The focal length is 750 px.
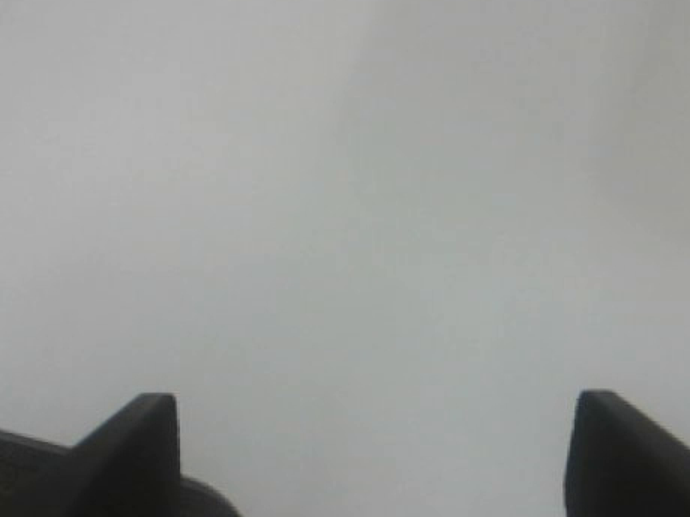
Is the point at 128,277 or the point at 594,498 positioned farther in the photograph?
the point at 128,277

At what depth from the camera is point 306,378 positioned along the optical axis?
35.3 centimetres

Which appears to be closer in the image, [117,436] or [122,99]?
[117,436]

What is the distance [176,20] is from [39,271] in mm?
188

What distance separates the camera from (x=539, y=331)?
14.21 inches

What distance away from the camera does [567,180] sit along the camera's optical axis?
0.406 metres

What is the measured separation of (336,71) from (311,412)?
21.5cm

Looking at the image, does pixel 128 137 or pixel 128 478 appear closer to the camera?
pixel 128 478

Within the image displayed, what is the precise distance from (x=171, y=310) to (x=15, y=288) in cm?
8.0

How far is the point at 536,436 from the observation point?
33.4 centimetres

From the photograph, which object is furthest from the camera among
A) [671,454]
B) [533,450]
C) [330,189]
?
[330,189]

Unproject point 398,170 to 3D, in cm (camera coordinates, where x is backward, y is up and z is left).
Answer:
(-41.4, 4.9, -3.0)

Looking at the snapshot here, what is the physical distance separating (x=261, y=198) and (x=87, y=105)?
0.409 ft

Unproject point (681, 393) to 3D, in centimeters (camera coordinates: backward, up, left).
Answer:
(-34.2, -6.2, -15.5)

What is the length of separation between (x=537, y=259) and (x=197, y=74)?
23.0cm

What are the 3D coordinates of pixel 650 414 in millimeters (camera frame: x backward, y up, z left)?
(-338, -71, -138)

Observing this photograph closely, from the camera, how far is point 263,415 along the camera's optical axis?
13.57 inches

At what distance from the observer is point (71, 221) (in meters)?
0.403

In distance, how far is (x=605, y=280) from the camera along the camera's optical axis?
37.4 centimetres

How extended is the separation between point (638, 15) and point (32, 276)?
0.389 meters

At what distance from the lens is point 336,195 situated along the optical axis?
40.7cm

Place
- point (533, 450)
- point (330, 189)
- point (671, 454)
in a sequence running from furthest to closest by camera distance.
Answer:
point (330, 189) > point (533, 450) > point (671, 454)

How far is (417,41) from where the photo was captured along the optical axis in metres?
0.465
